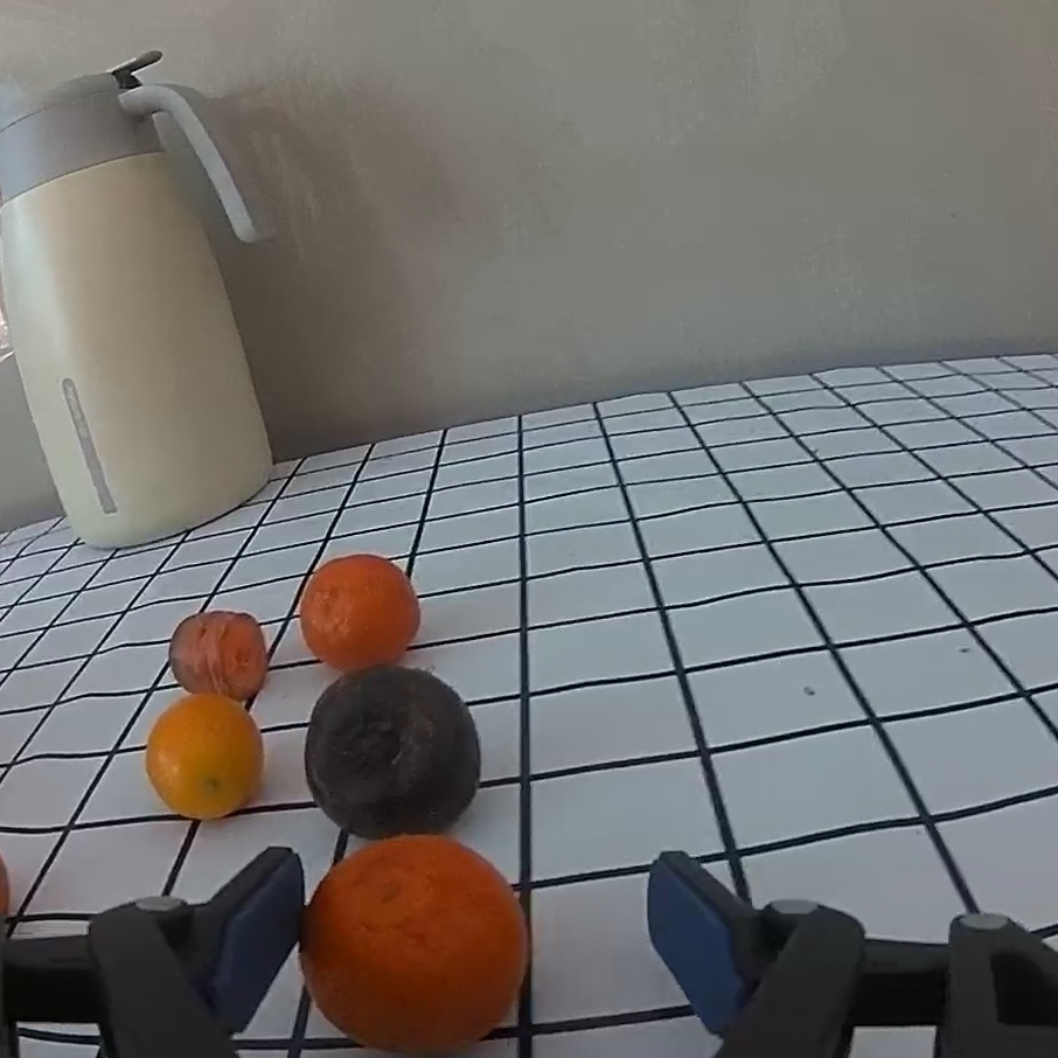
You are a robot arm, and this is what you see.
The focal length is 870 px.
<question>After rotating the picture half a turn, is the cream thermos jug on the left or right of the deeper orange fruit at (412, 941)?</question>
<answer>right</answer>
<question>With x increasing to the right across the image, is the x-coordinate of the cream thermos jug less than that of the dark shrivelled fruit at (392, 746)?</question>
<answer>yes</answer>
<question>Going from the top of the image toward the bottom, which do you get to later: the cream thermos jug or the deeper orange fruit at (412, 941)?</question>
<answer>the deeper orange fruit</answer>
